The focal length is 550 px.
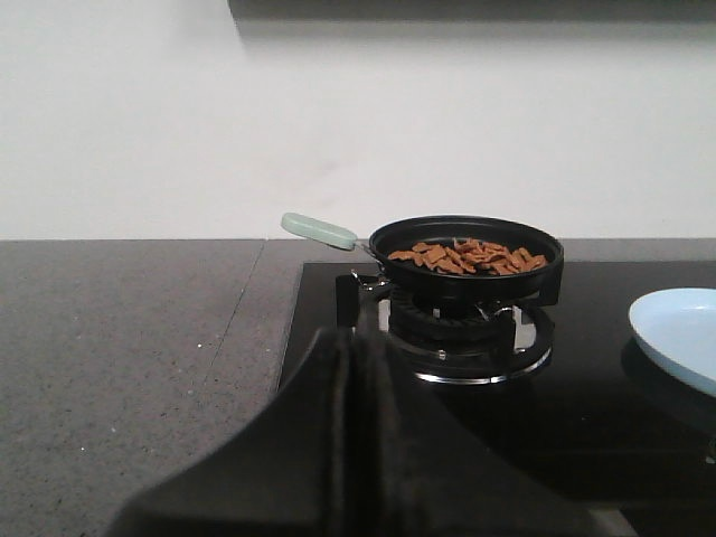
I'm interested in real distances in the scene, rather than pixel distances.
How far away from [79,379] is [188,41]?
1.377ft

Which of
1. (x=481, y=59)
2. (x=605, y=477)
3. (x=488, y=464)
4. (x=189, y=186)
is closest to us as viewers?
(x=488, y=464)

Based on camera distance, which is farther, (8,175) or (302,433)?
(8,175)

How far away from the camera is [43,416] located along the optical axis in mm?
399

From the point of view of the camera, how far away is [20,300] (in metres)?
0.577

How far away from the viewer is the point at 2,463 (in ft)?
1.163

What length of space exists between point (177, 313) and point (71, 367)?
0.365 feet

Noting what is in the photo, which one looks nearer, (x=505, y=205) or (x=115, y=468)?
(x=115, y=468)

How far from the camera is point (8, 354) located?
47.8cm

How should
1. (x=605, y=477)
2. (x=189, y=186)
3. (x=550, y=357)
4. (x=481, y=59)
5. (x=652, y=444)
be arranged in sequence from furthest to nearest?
(x=189, y=186) > (x=481, y=59) > (x=550, y=357) > (x=652, y=444) > (x=605, y=477)

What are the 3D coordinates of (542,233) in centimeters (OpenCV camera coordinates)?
(16.8, -1.0, 50.4)

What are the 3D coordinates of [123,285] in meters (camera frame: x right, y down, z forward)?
(-0.260, 0.047, 0.611)

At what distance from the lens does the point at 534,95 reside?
700 mm

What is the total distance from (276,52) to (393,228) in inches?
11.61

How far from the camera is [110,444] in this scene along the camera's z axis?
0.372 meters

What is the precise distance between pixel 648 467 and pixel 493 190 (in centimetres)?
45.3

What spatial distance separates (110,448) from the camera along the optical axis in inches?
14.53

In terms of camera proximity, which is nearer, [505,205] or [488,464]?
[488,464]

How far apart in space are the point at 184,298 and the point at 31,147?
0.322 m

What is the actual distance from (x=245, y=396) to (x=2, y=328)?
27.1cm

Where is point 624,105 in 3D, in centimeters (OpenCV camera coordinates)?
(34.0, -17.6, 70.7)

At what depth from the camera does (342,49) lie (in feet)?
2.217

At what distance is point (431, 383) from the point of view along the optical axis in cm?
42.5
